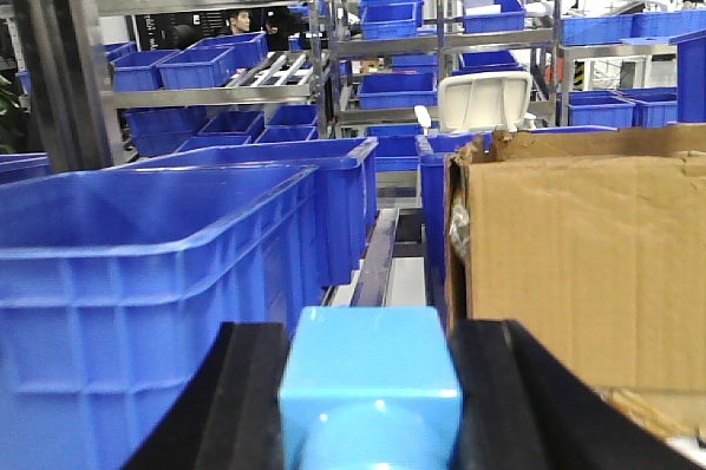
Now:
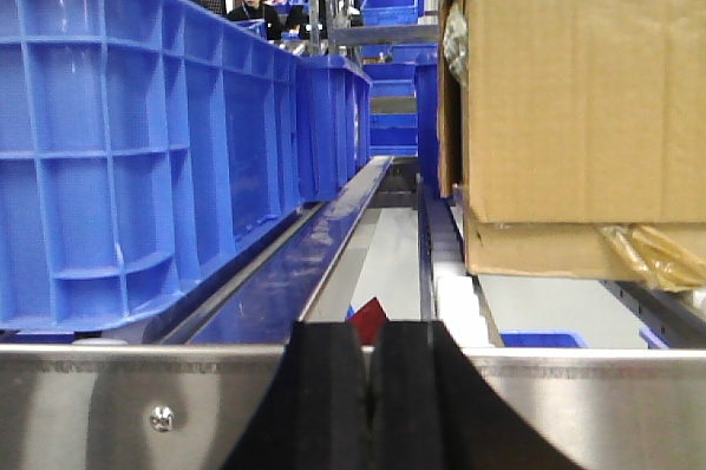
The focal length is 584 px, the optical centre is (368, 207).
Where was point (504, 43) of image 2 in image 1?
[501, 236]
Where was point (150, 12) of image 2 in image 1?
[212, 248]
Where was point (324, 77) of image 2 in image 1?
[338, 175]
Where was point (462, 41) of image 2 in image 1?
[465, 230]
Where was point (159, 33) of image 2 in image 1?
[217, 262]
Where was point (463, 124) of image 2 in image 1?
[467, 294]
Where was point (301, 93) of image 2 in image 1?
[317, 195]
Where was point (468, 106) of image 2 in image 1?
[471, 286]
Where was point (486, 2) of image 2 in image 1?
[485, 203]
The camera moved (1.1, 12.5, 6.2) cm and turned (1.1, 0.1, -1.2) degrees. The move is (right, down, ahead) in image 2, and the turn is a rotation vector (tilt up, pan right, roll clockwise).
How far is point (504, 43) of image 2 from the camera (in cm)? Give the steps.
Match in image 1: (501, 236)
Lens distortion: small
With the camera's turn undone = (501, 236) rotated by (-1.1, -0.1, 1.2) degrees = (499, 250)
Parallax in y = 250 - 43 = 207 px
Pixels from centre = 250 - 207 = 43 px
Depth = (focal length * move down - pixels from centre * move ahead) / parallax = (584 * 12.5 - 43 * 6.2) / 207 = (7300 - 266.6) / 207 = 7033.4 / 207 = 34.0 cm
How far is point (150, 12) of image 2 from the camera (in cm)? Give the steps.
Match in image 1: (212, 248)
Lens distortion: small
With the camera's turn undone = (212, 248) rotated by (-1.1, -0.1, 1.2) degrees = (210, 256)
Parallax in y = 256 - 12 = 244 px
Pixels from centre = 256 - 207 = 49 px
Depth = (focal length * move down - pixels from centre * move ahead) / parallax = (584 * 12.5 - 49 * 6.2) / 244 = (7300 - 303.8) / 244 = 6996.2 / 244 = 28.7 cm
